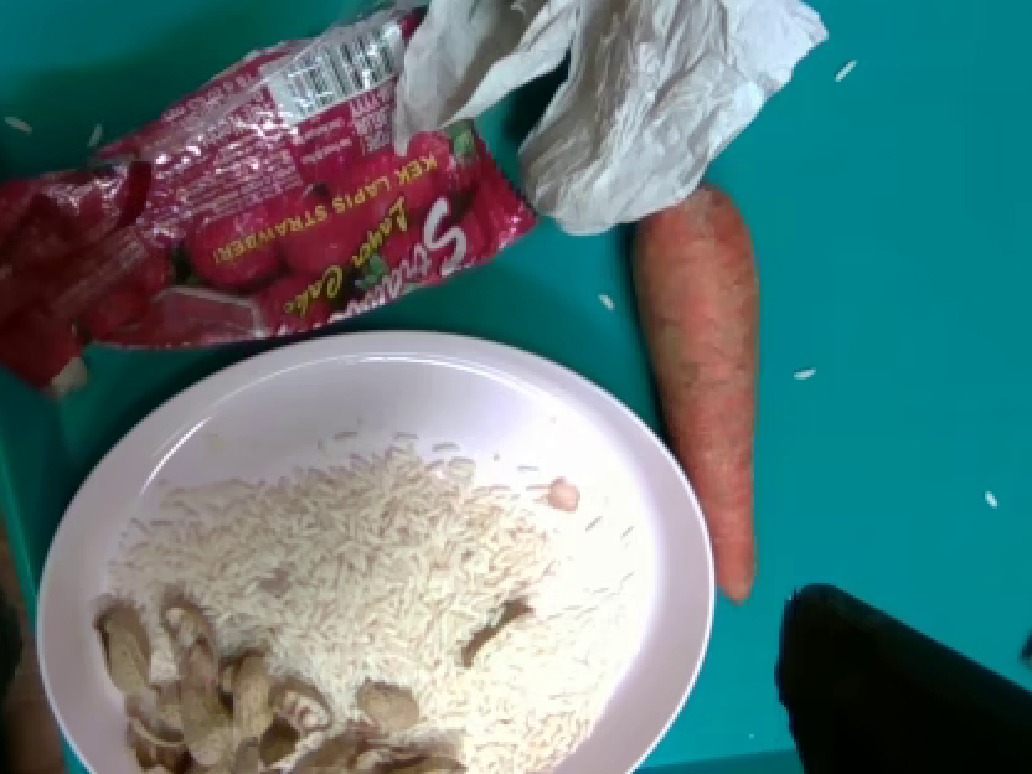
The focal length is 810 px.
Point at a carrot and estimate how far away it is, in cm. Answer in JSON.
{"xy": [690, 239], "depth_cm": 18.9}
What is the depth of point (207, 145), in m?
0.173
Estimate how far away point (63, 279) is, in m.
0.174
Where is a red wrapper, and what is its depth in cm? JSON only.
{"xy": [251, 224], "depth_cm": 18.2}
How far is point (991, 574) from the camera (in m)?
0.263
